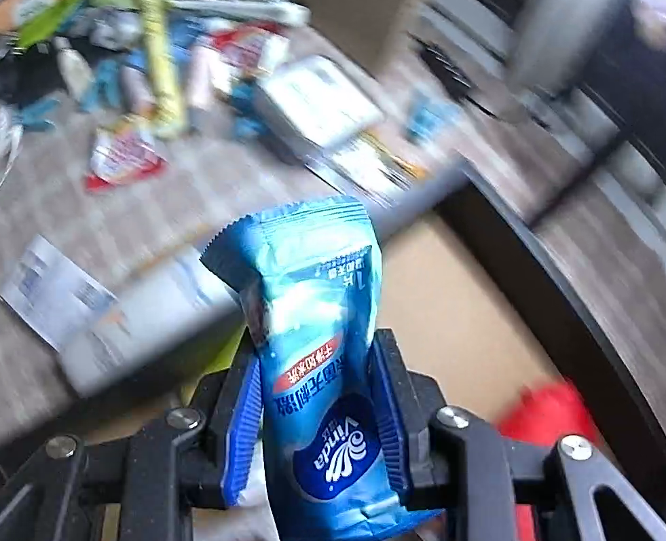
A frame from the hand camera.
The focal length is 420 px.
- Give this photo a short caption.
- Gripper lifting a Vinda pack
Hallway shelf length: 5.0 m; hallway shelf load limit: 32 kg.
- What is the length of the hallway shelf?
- The hallway shelf is 5.0 m long.
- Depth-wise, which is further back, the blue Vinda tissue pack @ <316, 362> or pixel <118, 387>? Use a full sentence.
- For the blue Vinda tissue pack @ <316, 362> versus pixel <118, 387>, the deeper object is pixel <118, 387>.
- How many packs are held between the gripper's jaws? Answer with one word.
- One
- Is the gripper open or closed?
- The gripper is closed around the item it's holding.
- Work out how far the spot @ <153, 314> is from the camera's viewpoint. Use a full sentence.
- Along the camera's viewing axis, the spot @ <153, 314> is 220 millimetres out.
